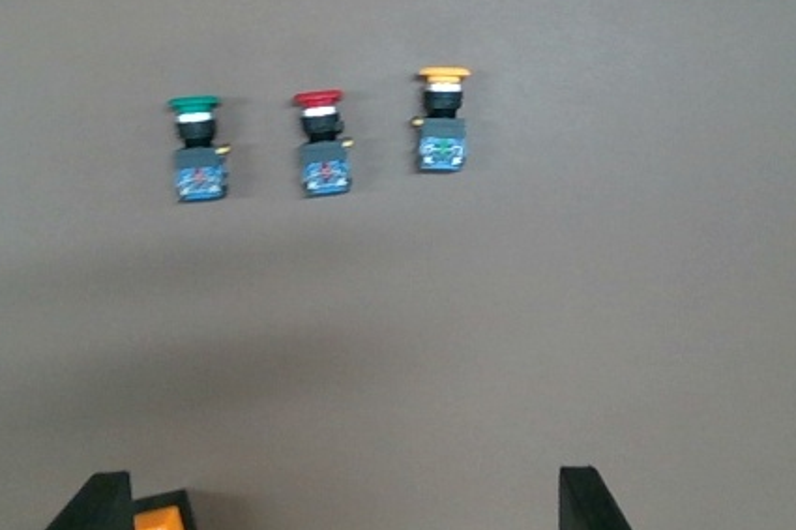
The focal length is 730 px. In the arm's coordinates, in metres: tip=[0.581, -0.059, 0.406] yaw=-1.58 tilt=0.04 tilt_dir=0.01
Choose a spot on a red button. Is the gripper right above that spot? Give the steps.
Red button: at (321, 143)
Spot straight below the gripper: (376, 251)
Gap right in the picture: about -0.040 m
Gap up in the picture: about 0.086 m
Picture right, in the arm's axes = (cos(yaw), sin(yaw)) = (cos(-1.58), sin(-1.58)) = (-0.009, -1.000)
Picture up, in the arm's axes = (-sin(yaw), cos(yaw)) = (1.000, -0.009)
Move = gap right * picture right + gap up * picture up = -0.040 * (-0.009, -1.000) + 0.086 * (1.000, -0.009) = (0.086, 0.039) m
New position = tip + move = (0.581, -0.059) + (0.086, 0.039) = (0.667, -0.020) m
Length of the move = sqrt(0.086^2 + 0.039^2) = 0.094 m
Lined up (within 0.02 m)? 0.094 >= 0.02, so no
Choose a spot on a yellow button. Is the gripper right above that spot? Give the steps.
Yellow button: at (442, 122)
Spot straight below the gripper: (376, 251)
Gap right in the picture: about 0.052 m
Gap up in the picture: about 0.100 m
Picture right, in the arm's axes = (cos(yaw), sin(yaw)) = (cos(-1.58), sin(-1.58)) = (-0.009, -1.000)
Picture up, in the arm's axes = (-sin(yaw), cos(yaw)) = (1.000, -0.009)
Move = gap right * picture right + gap up * picture up = 0.052 * (-0.009, -1.000) + 0.100 * (1.000, -0.009) = (0.100, -0.053) m
New position = tip + move = (0.581, -0.059) + (0.100, -0.053) = (0.681, -0.112) m
Length of the move = sqrt(0.100^2 + (-0.053)^2) = 0.113 m
Lined up (within 0.02 m)? 0.113 >= 0.02, so no
